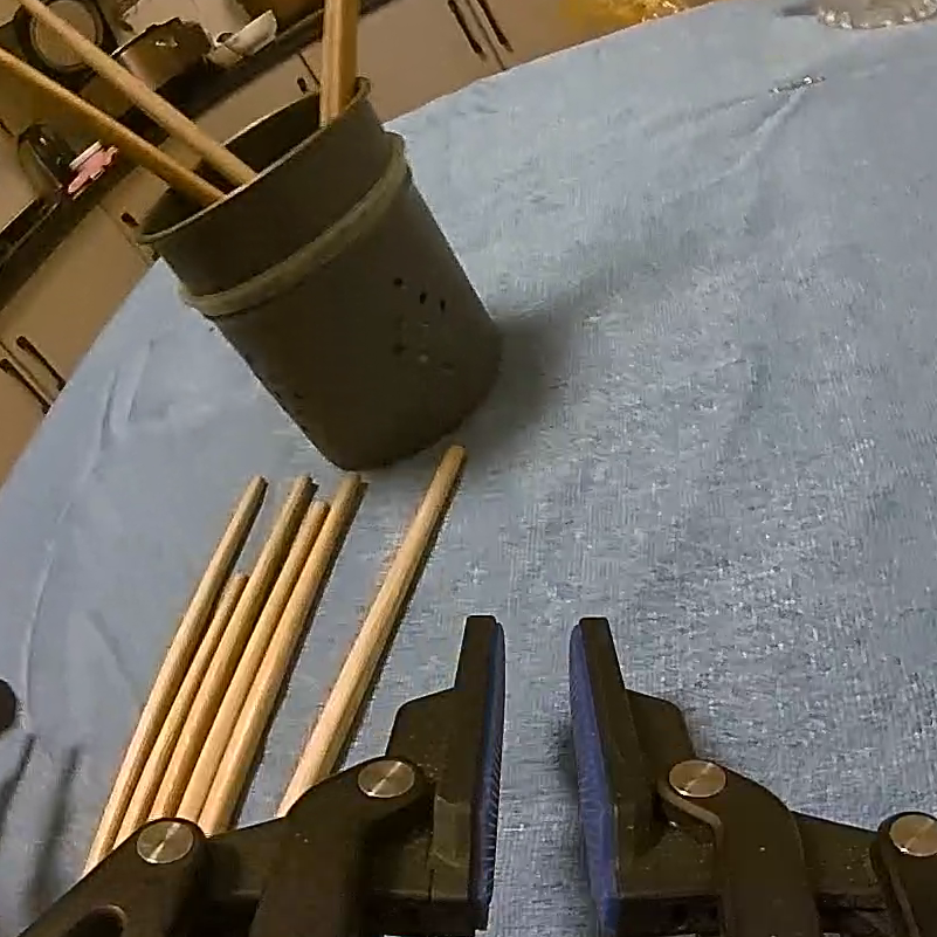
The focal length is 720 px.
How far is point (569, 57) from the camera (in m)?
0.448
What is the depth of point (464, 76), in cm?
131.1
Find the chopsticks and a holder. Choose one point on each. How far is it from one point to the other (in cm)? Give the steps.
Chopsticks: pixel (261, 650), depth ≈ 18.6 cm
Holder: pixel (343, 311), depth ≈ 18.5 cm
Gap across the image ≈ 9.6 cm
Depth gap = 18.6 - 18.5 = 0.1 cm
Distance = √(gap across the image² + depth gap²) = √(9.6² + 0.1²) = 9.6 cm
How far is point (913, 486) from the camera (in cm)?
14.1
